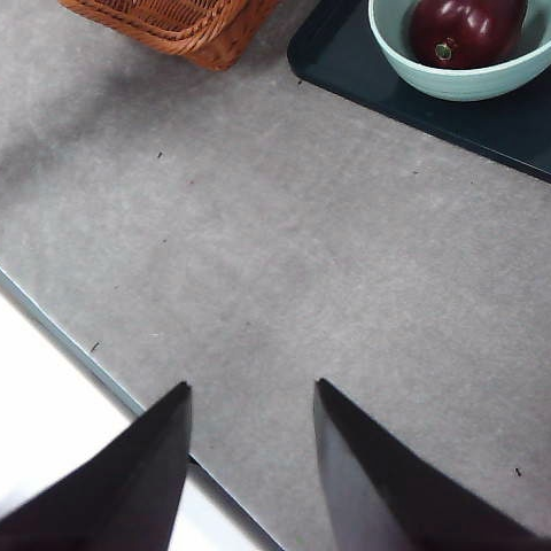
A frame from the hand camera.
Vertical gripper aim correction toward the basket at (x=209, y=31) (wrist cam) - Up.
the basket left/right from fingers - 2.8 centimeters left.
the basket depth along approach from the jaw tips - 28.5 centimeters.
